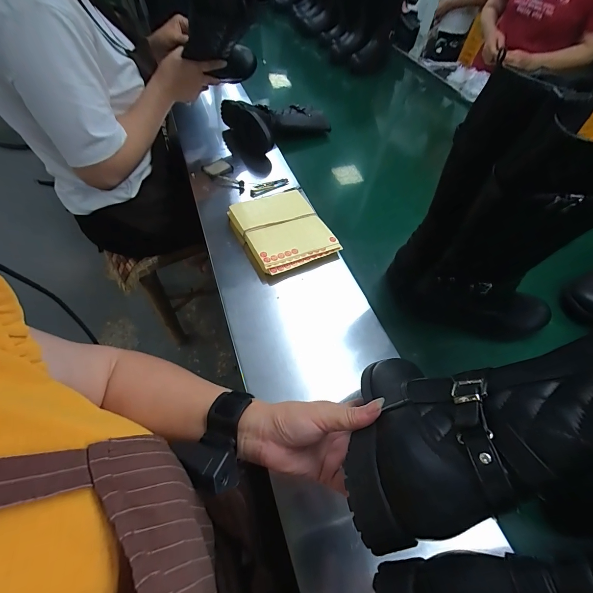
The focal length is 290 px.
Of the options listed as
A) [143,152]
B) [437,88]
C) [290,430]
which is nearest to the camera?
[290,430]

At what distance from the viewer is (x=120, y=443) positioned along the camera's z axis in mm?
201

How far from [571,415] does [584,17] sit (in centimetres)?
163.4

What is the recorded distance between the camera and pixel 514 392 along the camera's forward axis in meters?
0.206

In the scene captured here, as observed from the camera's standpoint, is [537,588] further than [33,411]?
No

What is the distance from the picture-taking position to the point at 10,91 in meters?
0.454

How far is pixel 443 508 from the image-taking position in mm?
183

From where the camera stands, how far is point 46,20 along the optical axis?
1.277 feet

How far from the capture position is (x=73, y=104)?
0.465 metres

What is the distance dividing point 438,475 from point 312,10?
90.71 inches

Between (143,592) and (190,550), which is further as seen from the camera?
(190,550)

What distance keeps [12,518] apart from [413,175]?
2.021 m

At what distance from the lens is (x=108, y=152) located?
52.5 cm

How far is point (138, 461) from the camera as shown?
202 millimetres

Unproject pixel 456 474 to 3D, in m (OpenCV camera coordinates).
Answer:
(0.100, 0.111, 0.182)

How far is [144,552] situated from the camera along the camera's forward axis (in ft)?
0.569

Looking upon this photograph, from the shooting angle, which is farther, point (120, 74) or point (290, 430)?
point (120, 74)

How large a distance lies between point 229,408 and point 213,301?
1.077 metres

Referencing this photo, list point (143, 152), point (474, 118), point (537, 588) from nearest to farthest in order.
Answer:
point (537, 588) < point (474, 118) < point (143, 152)

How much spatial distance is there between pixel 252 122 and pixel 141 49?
26.0 centimetres

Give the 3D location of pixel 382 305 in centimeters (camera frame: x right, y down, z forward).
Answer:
(16.9, 1.7, 57.3)

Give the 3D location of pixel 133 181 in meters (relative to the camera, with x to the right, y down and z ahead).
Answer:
(-0.355, -0.250, 0.637)

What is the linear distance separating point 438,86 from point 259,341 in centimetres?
167.1
